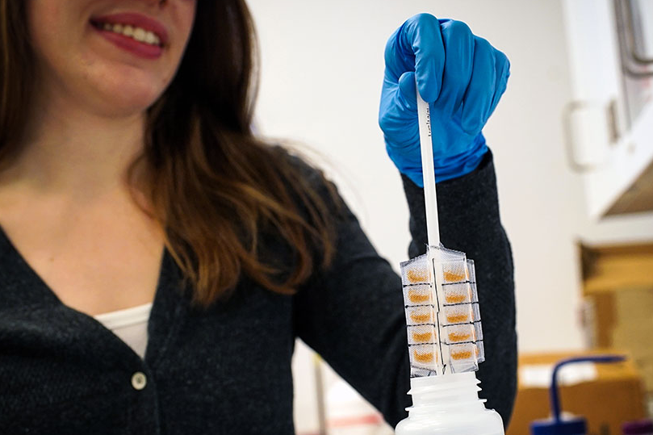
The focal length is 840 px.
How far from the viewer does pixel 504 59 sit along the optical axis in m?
0.62

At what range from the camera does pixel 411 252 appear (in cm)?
70

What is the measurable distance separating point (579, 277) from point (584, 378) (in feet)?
2.14

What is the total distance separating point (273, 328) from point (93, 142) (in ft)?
1.06

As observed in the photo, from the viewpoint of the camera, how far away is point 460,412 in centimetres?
43

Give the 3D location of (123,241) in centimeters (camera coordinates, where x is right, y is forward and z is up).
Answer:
(-24, 102, -3)

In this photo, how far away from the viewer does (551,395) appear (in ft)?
4.25

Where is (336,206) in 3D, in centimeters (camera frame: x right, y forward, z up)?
(1, 105, 1)

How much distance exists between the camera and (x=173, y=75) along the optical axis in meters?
1.07

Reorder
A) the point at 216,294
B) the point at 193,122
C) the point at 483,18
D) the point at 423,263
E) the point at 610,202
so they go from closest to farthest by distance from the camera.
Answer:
the point at 423,263, the point at 483,18, the point at 216,294, the point at 193,122, the point at 610,202

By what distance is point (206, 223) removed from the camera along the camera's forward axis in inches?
39.8

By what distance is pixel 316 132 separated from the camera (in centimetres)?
244

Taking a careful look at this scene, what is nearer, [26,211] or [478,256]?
[478,256]

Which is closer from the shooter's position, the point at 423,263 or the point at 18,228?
the point at 423,263

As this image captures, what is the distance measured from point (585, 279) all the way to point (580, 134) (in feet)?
1.63

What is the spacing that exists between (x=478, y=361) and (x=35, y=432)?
564 mm

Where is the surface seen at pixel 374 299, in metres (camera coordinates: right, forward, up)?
(0.05, 0.94, -0.09)

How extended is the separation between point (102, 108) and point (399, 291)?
416 millimetres

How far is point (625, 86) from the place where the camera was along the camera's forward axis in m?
1.69

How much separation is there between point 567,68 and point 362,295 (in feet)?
4.48

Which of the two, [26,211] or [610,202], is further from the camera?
[610,202]

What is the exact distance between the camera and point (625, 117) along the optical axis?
1728 mm

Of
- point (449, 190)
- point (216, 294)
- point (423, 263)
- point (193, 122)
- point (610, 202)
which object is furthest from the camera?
point (610, 202)
